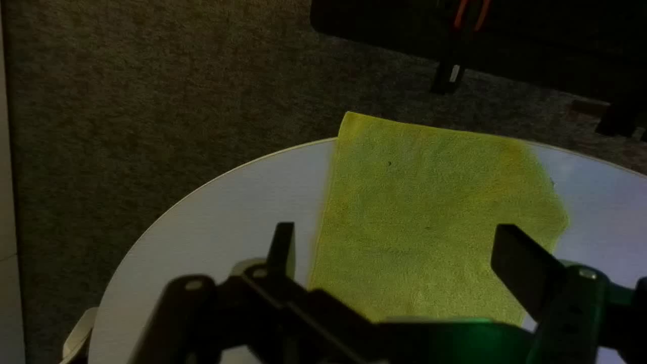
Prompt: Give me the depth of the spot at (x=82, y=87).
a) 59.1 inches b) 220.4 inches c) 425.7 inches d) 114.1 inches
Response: a) 59.1 inches

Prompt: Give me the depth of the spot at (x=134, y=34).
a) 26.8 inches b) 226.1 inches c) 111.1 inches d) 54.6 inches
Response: d) 54.6 inches

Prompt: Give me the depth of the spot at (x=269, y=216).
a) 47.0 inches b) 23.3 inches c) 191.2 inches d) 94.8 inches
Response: b) 23.3 inches

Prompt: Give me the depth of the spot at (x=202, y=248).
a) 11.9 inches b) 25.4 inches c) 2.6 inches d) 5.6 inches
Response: b) 25.4 inches

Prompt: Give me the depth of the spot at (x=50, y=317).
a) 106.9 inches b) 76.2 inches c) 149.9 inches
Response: b) 76.2 inches

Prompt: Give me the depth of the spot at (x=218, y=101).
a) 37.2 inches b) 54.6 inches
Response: b) 54.6 inches

